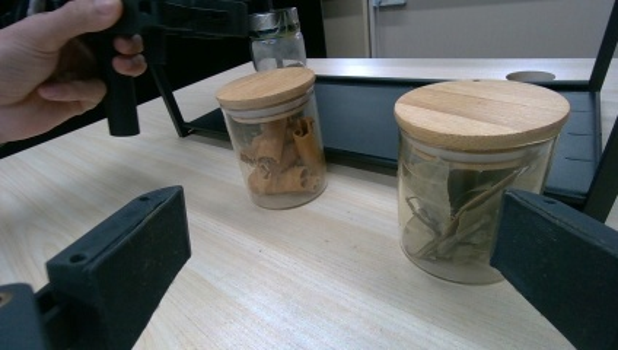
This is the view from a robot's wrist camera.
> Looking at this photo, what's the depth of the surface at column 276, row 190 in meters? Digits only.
0.233
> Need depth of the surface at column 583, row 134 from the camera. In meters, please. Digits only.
0.262
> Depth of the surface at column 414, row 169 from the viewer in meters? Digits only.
0.153
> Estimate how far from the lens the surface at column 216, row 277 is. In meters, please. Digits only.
0.196
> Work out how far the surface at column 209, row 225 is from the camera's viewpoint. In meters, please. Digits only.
0.242
